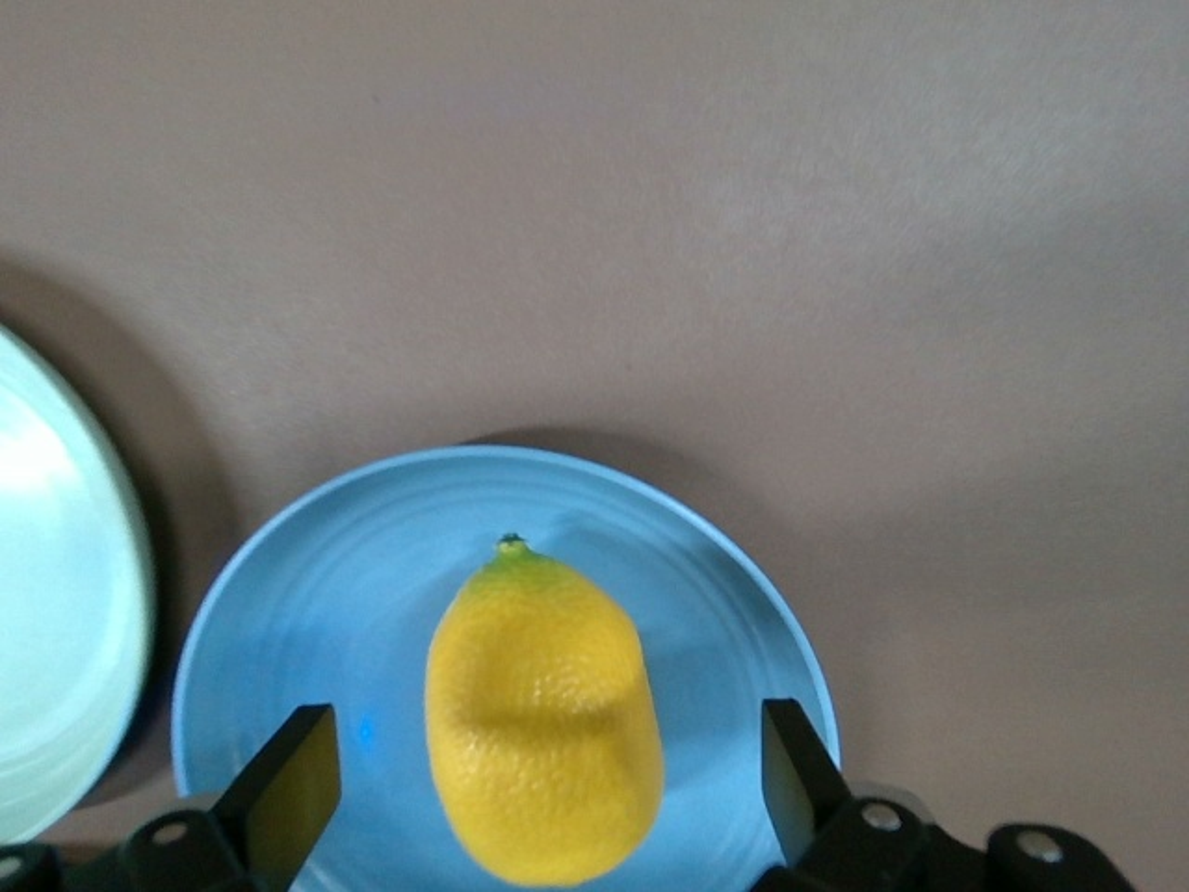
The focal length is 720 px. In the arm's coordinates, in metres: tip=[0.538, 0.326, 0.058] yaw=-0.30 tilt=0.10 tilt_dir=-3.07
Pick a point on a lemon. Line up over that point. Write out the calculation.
Lemon: at (545, 720)
Spot straight below the gripper: (552, 707)
Gap right in the image: about -0.002 m
Gap up in the image: about -0.003 m
Image right, in the arm's axes = (cos(yaw), sin(yaw)) = (cos(-0.30), sin(-0.30)) = (0.955, -0.296)
Image up, in the arm's axes = (-sin(yaw), cos(yaw)) = (0.296, 0.955)
Move = gap right * image right + gap up * image up = -0.002 * (0.955, -0.296) + (-0.003) * (0.296, 0.955) = (-0.003, -0.002) m
Target = tip + move = (0.538, 0.326) + (-0.003, -0.002) = (0.535, 0.324) m
Length of the move = sqrt((-0.003)^2 + (-0.002)^2) = 0.004 m
Lined up before moving (within 0.02 m)? 0.004 < 0.02, so yes
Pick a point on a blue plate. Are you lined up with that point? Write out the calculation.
Blue plate: at (298, 614)
Spot straight below the gripper: (552, 707)
Gap right in the image: about -0.084 m
Gap up in the image: about 0.003 m
Image right, in the arm's axes = (cos(yaw), sin(yaw)) = (cos(-0.30), sin(-0.30)) = (0.955, -0.296)
Image up, in the arm's axes = (-sin(yaw), cos(yaw)) = (0.296, 0.955)
Move = gap right * image right + gap up * image up = -0.084 * (0.955, -0.296) + 0.003 * (0.296, 0.955) = (-0.079, 0.028) m
Target = tip + move = (0.538, 0.326) + (-0.079, 0.028) = (0.459, 0.354) m
Length of the move = sqrt((-0.079)^2 + 0.028^2) = 0.084 m
Lined up (within 0.02 m)? 0.084 >= 0.02, so no
